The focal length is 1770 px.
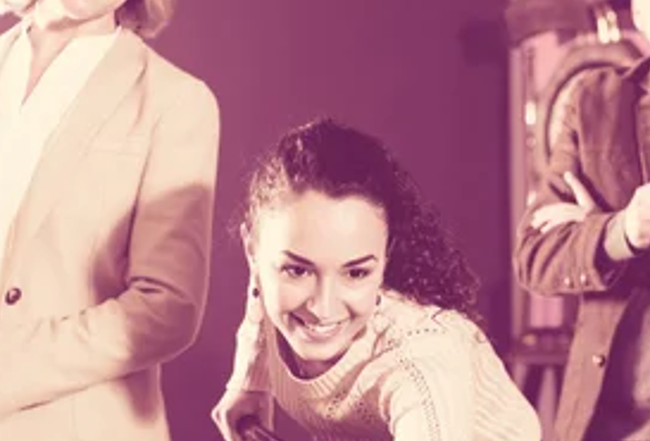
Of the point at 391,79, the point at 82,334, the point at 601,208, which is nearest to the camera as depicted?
the point at 82,334

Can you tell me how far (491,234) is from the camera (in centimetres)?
620

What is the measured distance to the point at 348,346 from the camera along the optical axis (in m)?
2.07

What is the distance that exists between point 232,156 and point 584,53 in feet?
3.79

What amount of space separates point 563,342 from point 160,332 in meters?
3.05

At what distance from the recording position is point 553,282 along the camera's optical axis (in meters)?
2.88

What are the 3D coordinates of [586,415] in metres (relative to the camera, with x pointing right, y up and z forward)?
(0.42, -0.31, 2.82)

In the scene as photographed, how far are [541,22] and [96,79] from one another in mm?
3416

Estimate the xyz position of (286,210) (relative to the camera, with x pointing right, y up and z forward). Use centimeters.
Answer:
(-4, 1, 205)

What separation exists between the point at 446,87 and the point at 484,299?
0.75 metres

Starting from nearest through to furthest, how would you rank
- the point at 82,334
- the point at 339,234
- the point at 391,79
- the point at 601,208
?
1. the point at 339,234
2. the point at 82,334
3. the point at 601,208
4. the point at 391,79

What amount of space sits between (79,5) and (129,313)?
444 millimetres

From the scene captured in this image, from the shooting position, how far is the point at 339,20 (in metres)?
5.95

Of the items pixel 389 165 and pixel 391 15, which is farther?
pixel 391 15

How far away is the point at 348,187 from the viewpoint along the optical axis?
203 cm

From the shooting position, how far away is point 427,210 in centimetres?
227

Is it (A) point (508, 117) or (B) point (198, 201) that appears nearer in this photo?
(B) point (198, 201)

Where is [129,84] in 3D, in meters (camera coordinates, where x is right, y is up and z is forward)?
(-0.27, 0.19, 2.49)

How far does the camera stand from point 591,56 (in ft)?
17.3

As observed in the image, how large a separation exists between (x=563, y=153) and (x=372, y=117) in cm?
299

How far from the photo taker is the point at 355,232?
2.03 m

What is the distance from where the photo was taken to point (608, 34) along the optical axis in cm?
543

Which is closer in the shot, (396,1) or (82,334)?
(82,334)
